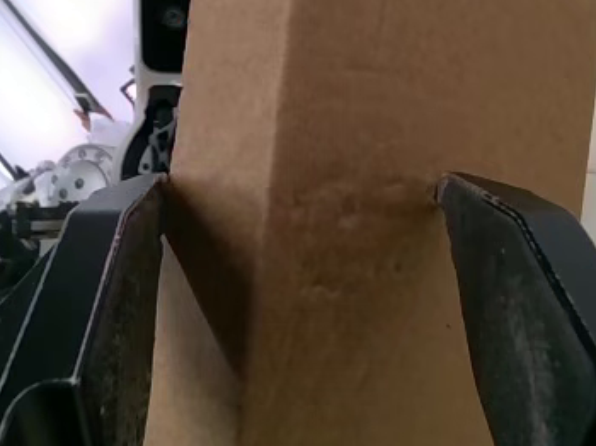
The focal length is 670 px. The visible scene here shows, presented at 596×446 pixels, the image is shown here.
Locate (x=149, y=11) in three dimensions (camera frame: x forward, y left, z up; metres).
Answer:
(0.234, 0.055, 0.077)

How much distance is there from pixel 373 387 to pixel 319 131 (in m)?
0.038

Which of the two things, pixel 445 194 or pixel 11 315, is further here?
pixel 445 194

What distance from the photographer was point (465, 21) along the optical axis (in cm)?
10.3

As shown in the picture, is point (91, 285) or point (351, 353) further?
point (351, 353)

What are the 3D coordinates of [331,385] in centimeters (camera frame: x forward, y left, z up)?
(9.6, -0.4, -2.2)

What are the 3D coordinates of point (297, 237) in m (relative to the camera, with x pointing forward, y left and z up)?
(0.090, 0.000, -0.002)

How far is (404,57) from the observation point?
0.319 ft

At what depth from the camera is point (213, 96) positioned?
3.96 inches

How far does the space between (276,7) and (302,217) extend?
0.028 meters

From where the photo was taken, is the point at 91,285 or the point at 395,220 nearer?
the point at 91,285

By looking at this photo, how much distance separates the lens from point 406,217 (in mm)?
102

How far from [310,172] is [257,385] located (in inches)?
1.12

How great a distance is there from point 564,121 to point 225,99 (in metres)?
0.065

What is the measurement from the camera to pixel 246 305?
3.51 inches

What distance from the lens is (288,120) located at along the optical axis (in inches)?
3.37

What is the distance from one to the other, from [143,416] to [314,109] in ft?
0.141

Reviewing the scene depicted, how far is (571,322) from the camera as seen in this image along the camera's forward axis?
0.065 m

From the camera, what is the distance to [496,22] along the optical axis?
0.107 metres

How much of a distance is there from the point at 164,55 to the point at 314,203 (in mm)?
167

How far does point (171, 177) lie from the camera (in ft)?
0.354
